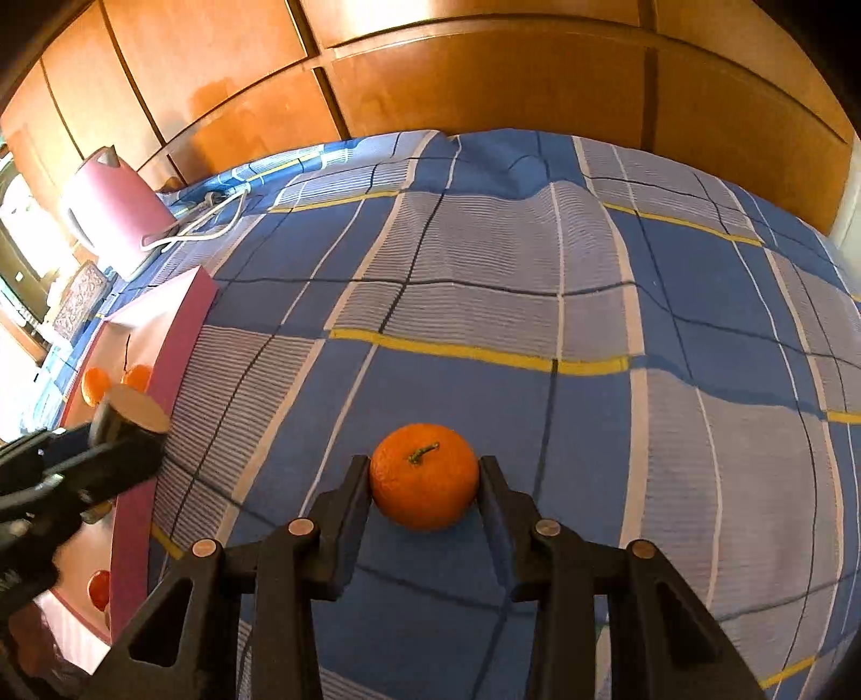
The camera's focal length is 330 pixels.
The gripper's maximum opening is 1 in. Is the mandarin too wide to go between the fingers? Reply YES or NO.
YES.
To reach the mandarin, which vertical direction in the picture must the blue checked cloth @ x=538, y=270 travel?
Down.
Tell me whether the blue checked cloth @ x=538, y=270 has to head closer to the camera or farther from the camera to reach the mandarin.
Closer.
